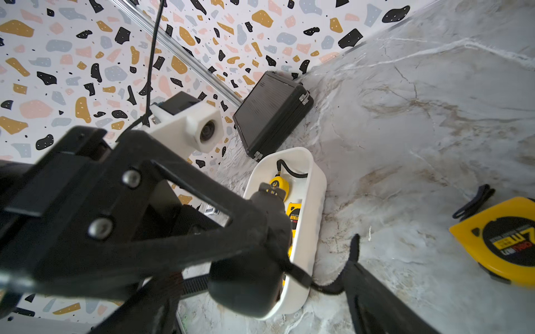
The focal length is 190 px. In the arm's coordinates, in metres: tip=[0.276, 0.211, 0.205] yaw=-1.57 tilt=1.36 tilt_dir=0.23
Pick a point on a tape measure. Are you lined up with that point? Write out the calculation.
Tape measure: at (485, 239)
Where the gripper would land if lowered vertically: (264, 272)
Gap right in the picture: about 0.094 m
Gap up in the picture: about 0.040 m
Picture right, in the arm's axes = (cos(yaw), sin(yaw)) = (cos(-1.57), sin(-1.57)) = (0.001, -1.000)
Picture up, in the arm's axes = (-sin(yaw), cos(yaw)) = (1.000, 0.001)
Move = gap right * picture right + gap up * picture up = 0.094 * (0.001, -1.000) + 0.040 * (1.000, 0.001) = (0.040, -0.094) m
Target = tip + move = (0.276, 0.211) + (0.040, -0.094) = (0.316, 0.117) m
Length of the move = sqrt(0.040^2 + (-0.094)^2) = 0.102 m
Lined up (within 0.02 m)? 0.102 >= 0.02, so no
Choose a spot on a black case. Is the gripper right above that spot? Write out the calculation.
Black case: at (277, 103)
Where the gripper would land if lowered vertically: (264, 272)
Gap right in the picture: about -0.066 m (measured parallel to the ground, though from here the point appears right of the landing spot)
Gap up in the picture: about 0.405 m
Picture right, in the arm's axes = (cos(yaw), sin(yaw)) = (cos(-1.57), sin(-1.57)) = (0.001, -1.000)
Picture up, in the arm's axes = (-sin(yaw), cos(yaw)) = (1.000, 0.001)
Move = gap right * picture right + gap up * picture up = -0.066 * (0.001, -1.000) + 0.405 * (1.000, 0.001) = (0.405, 0.066) m
Target = tip + move = (0.276, 0.211) + (0.405, 0.066) = (0.681, 0.277) m
Length of the move = sqrt(0.405^2 + 0.066^2) = 0.410 m
Lined up (within 0.02 m)? 0.410 >= 0.02, so no
